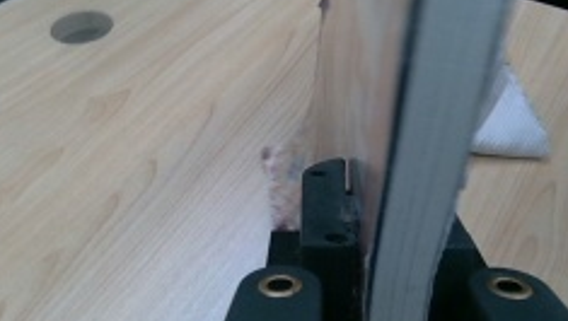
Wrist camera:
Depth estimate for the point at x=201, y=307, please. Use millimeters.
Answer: About 269 millimeters.
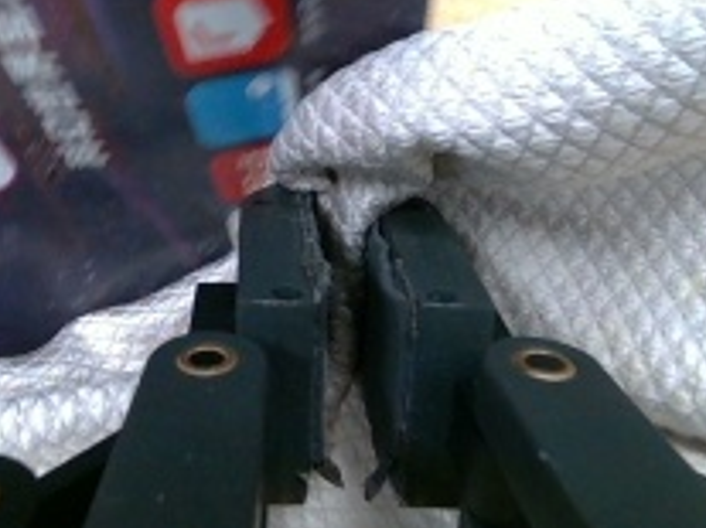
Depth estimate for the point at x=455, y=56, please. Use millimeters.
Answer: About 82 millimeters.
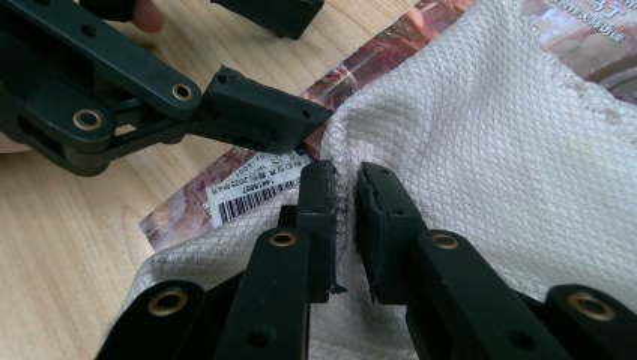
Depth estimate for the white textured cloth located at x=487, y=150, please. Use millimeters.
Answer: About 99 millimeters.
